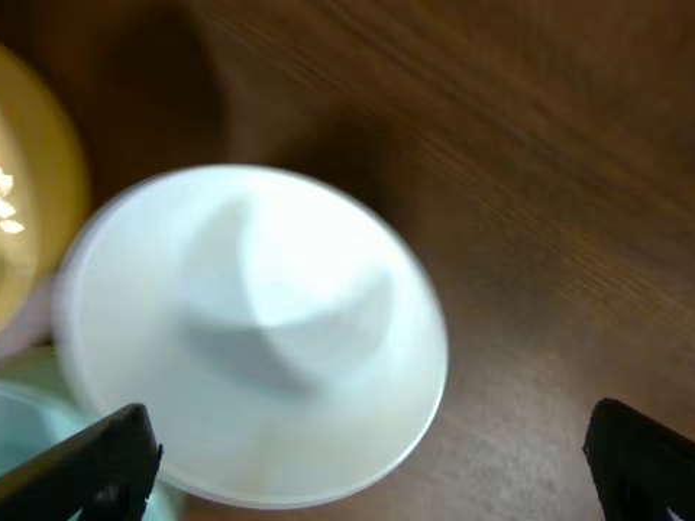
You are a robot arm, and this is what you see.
the depth at the surface at 684,274, in cm? Roughly is fine. Reply in plain English.
The camera is 17 centimetres from the surface at 684,274.
need distance the surface at 188,468 to the surface at 626,468
Give it in cm. Roughly is fine. Reply in plain English.
It's about 14 centimetres.
Does the gap between the lens and the surface at 604,242 exceed 10 centimetres?
yes
Is the surface at 188,468 nearer the camera than the surface at 9,229, or is it the reverse? Reply in plain English.
the surface at 188,468
